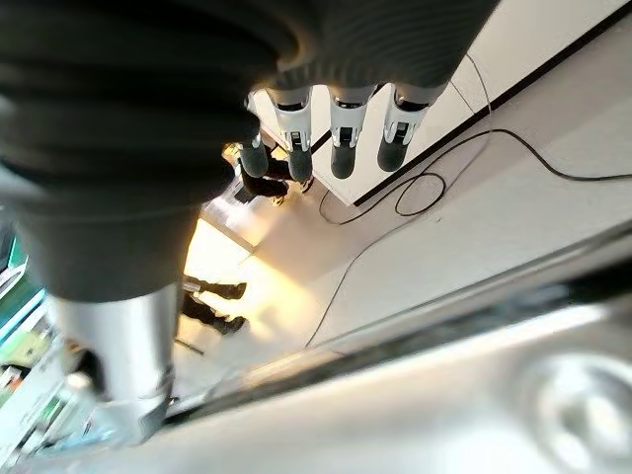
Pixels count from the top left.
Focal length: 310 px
**how much behind pixel (625, 373) is pixel (458, 242)
No need to be exact. Answer in a sentence.**
I'd say 99cm.

**Give the depth of pixel (370, 251) relative to the camera. No need to be exact. Answer in a sentence.**
That's 148cm.

**Can you tell how far pixel (112, 425) is from the camera? No need to be exact. Answer in a sentence.**
I'd estimate 12cm.

